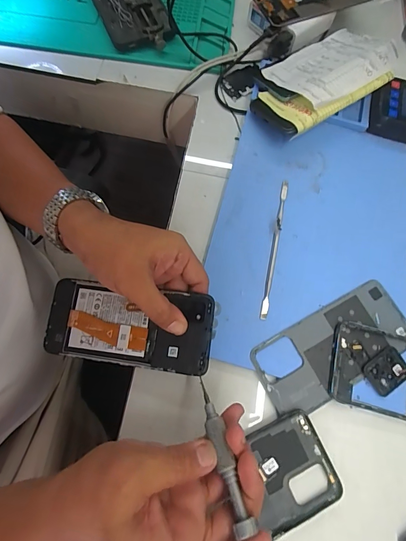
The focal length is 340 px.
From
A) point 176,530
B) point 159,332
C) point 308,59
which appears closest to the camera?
point 176,530

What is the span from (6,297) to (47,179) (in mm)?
126

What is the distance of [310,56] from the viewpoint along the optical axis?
398 millimetres

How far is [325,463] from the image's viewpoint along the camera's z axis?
1.071 ft

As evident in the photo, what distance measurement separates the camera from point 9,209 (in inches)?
14.20

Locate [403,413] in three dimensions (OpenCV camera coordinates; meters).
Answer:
(0.187, 0.131, 0.336)

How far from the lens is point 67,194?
0.317 metres

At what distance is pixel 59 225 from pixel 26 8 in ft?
1.230

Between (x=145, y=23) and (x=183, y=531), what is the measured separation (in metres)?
0.535

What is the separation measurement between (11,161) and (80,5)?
0.278m

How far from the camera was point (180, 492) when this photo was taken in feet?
0.868

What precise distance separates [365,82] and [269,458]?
0.411m

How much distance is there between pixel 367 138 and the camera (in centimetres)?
40.5

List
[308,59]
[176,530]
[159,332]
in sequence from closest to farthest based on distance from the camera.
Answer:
[176,530]
[159,332]
[308,59]

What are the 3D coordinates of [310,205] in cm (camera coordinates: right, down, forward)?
(12.2, -7.6, 37.7)

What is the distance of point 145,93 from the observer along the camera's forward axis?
1.377ft

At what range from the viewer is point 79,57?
1.371ft

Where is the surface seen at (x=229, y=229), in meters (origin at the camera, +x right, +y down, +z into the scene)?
(0.029, -0.047, 0.365)

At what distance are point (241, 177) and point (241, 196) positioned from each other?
2.5cm

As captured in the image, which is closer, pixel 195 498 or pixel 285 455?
pixel 195 498

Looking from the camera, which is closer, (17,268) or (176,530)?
(176,530)

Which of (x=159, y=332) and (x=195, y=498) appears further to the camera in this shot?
(x=159, y=332)

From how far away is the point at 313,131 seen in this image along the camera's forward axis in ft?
1.298
